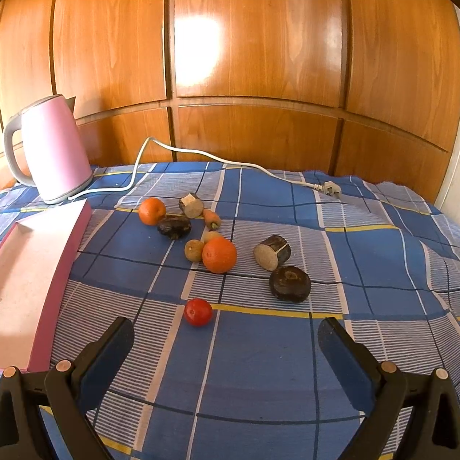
If the camera image were flipped horizontally, on which side of the dark round fruit at 289,284 would the red tomato at 197,310 appear, left or right?
A) right B) left
Answer: A
Someone meant to say 'the left one' of the dark round fruit at 289,284 and the red tomato at 197,310, as the camera sees them, but said 'the right one' by mistake. Which did they intend, the red tomato at 197,310 or the dark round fruit at 289,284?
A) the red tomato B) the dark round fruit
Answer: A
